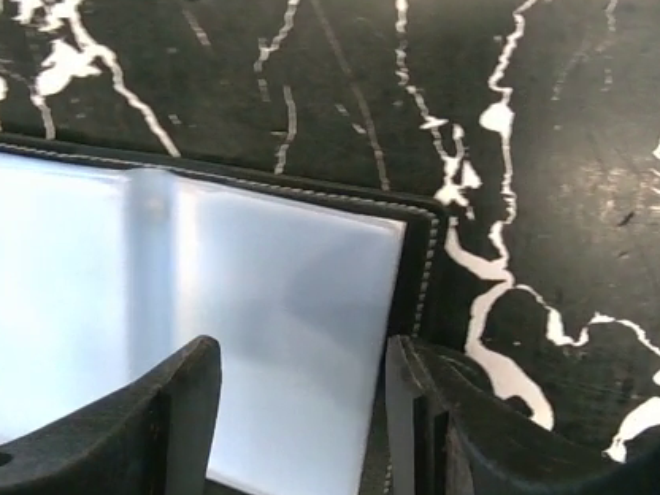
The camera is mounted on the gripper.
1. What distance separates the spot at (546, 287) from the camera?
6.3 in
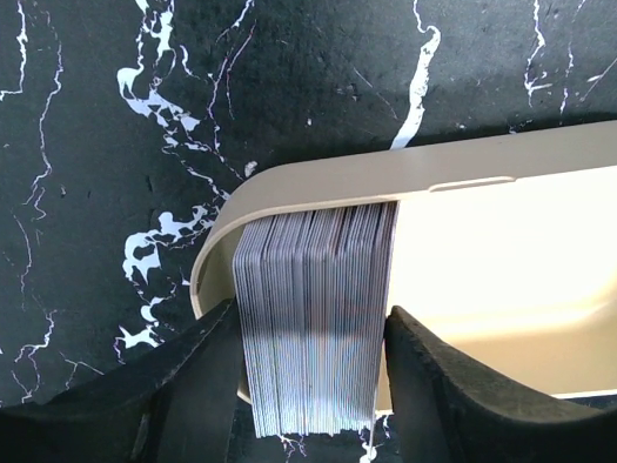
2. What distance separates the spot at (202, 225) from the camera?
7.7 in
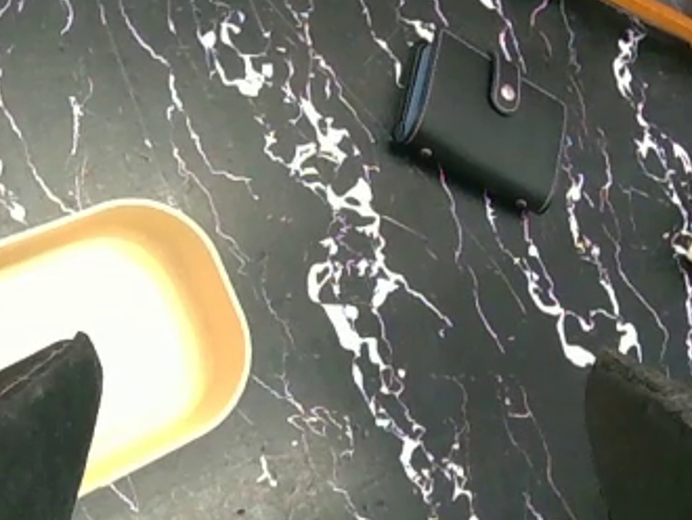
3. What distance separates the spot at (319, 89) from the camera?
17.4 in
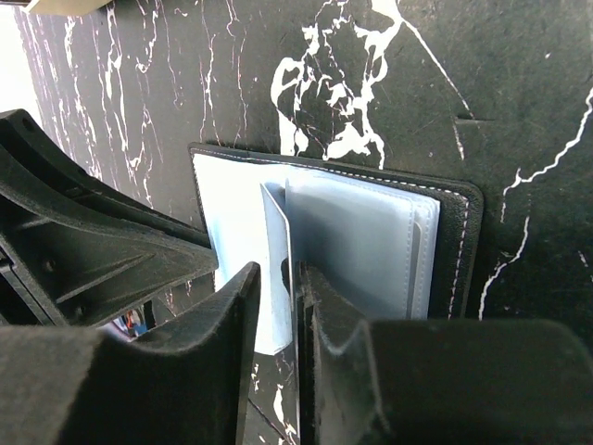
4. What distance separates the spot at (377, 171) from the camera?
4.8 in
